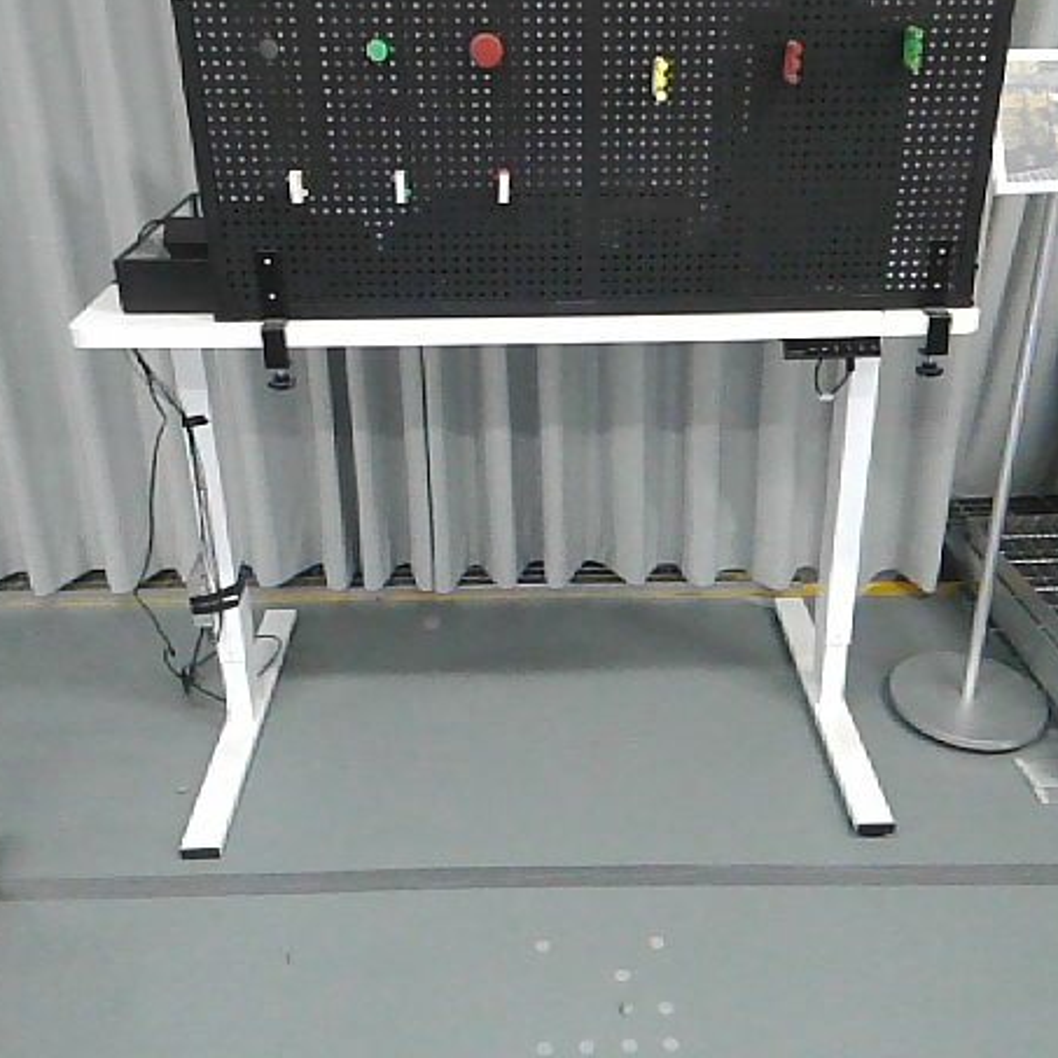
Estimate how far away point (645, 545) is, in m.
2.41
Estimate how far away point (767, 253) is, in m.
1.47
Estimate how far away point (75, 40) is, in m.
2.05
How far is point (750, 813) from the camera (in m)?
1.87
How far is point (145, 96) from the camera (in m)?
2.09
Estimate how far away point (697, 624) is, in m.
2.40
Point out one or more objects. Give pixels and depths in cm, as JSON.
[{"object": "grey curtain", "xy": [1, 101], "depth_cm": 210.5}, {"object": "black perforated pegboard panel", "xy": [416, 124], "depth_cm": 138.2}]
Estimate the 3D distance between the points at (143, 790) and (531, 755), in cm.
65.4
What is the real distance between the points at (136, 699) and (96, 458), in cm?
53.6
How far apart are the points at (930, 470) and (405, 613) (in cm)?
111.8
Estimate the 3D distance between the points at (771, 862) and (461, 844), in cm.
48.9
